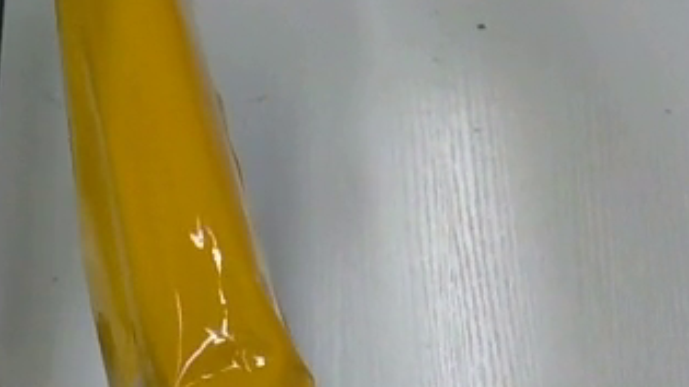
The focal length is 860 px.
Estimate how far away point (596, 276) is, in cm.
44.7
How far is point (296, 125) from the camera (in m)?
0.496
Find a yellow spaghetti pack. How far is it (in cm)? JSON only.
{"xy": [208, 377], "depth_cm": 16.5}
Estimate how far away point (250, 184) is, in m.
0.492
